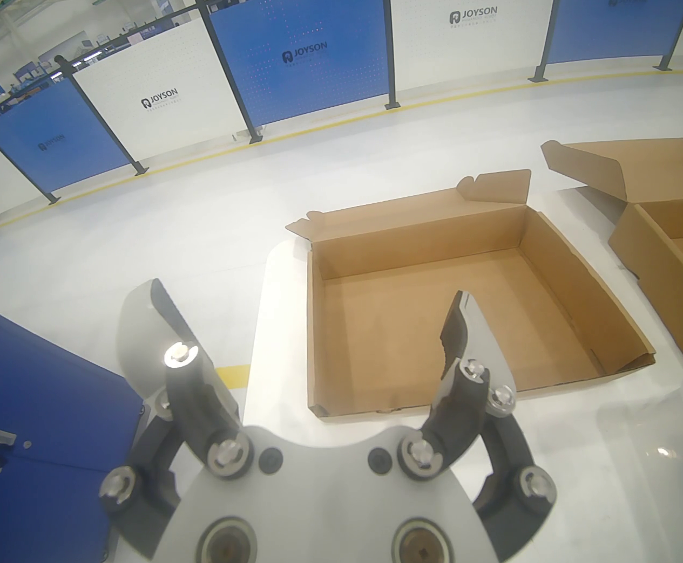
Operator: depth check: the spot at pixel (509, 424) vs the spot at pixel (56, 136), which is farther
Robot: the spot at pixel (56, 136)
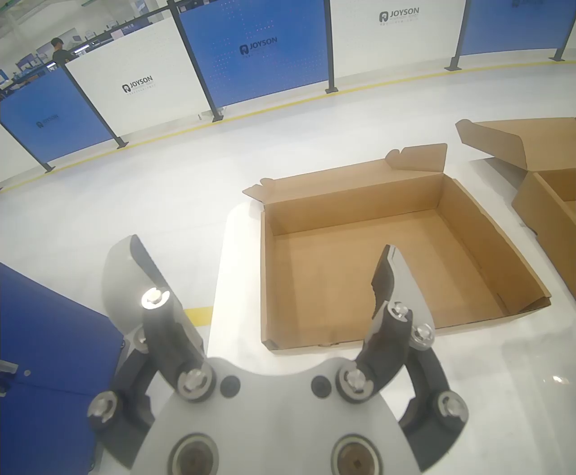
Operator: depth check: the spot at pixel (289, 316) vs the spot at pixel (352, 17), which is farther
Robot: the spot at pixel (352, 17)
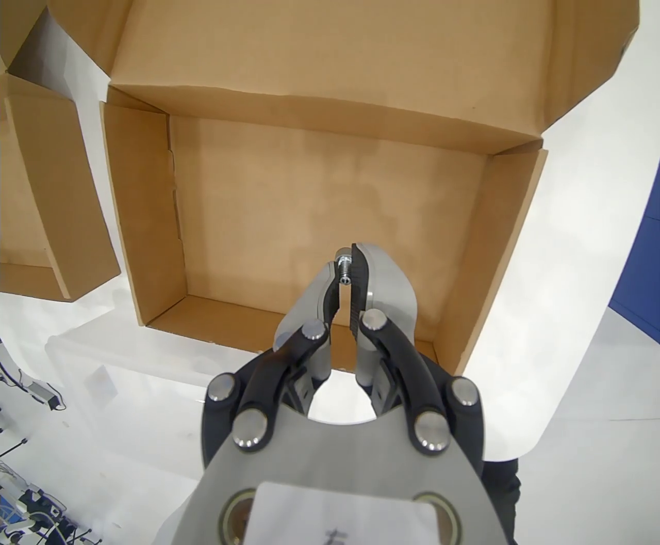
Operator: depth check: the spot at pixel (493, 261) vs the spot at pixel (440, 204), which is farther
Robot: the spot at pixel (440, 204)
